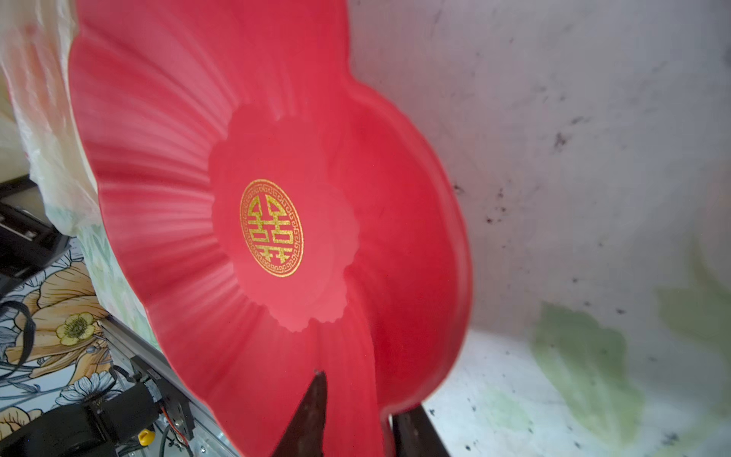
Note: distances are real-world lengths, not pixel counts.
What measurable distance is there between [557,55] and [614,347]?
9.0 centimetres

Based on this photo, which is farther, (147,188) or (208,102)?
(147,188)

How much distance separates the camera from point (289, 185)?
139mm

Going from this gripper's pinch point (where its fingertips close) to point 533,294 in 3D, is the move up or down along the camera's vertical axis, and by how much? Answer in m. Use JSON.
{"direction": "up", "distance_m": 0.032}

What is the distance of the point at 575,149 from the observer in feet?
0.261

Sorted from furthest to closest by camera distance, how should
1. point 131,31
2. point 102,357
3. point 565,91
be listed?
point 102,357
point 131,31
point 565,91

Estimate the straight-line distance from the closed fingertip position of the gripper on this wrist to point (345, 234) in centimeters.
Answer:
6.4

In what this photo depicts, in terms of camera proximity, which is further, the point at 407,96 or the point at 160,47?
the point at 160,47

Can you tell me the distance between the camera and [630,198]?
7.6 cm

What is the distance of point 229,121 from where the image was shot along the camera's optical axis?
148mm

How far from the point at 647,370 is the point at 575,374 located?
19 mm

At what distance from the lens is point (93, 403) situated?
1.209 ft

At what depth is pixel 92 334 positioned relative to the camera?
0.580 meters

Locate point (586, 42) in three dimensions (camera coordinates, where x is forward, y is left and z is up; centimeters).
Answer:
(7.3, -6.5, 5.3)

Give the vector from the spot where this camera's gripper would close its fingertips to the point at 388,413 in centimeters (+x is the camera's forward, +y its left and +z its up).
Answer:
(-2.0, -1.0, 0.4)

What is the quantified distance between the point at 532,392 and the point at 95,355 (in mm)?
849

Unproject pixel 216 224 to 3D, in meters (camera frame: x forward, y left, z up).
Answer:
(0.184, 0.102, 0.012)

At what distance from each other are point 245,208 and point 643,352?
7.52 inches

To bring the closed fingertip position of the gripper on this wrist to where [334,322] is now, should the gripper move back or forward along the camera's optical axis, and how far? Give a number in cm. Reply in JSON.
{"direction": "forward", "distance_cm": 5.5}

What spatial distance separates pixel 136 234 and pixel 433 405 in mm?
208

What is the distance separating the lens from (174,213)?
17.7 centimetres

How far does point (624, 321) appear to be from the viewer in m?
0.083

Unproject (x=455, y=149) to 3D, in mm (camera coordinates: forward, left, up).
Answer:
(98, -37, 33)

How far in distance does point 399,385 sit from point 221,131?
15.9cm

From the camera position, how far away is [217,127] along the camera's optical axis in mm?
153

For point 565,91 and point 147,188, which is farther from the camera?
point 147,188

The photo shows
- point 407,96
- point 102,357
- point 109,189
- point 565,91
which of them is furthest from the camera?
point 102,357
